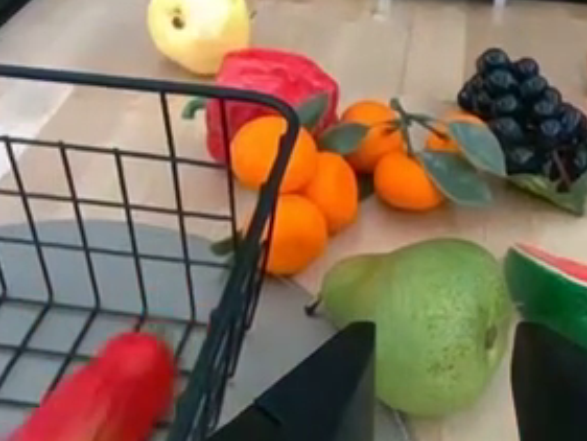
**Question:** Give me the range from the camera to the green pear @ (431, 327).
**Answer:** Roughly 27.2 cm

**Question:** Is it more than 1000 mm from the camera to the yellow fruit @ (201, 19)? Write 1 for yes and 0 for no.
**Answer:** 0

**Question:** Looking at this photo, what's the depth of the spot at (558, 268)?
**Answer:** Roughly 33.5 cm

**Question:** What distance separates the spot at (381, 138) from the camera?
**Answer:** Roughly 42.3 cm

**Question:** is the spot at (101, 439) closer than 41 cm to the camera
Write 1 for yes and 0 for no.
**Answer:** 1

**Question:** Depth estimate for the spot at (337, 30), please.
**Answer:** Roughly 62.2 cm

